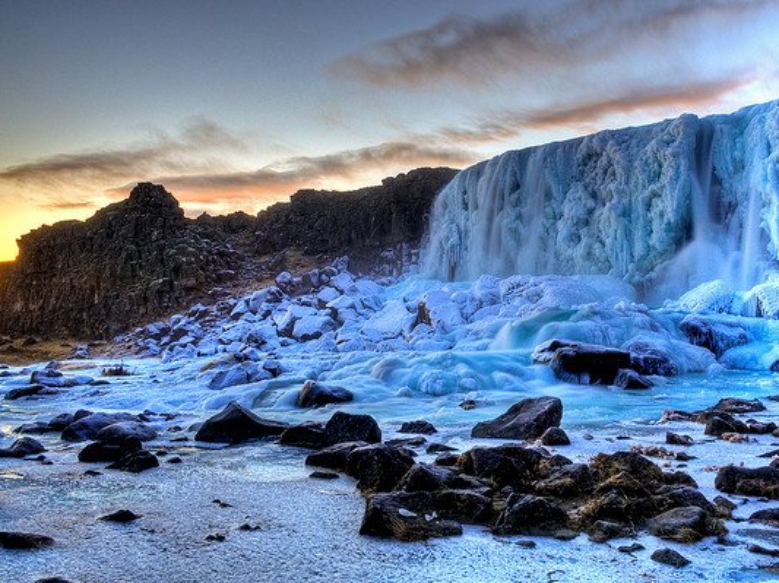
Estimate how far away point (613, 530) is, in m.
3.352
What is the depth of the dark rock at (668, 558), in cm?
294.3
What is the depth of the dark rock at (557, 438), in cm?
617.2
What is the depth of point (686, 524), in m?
3.324
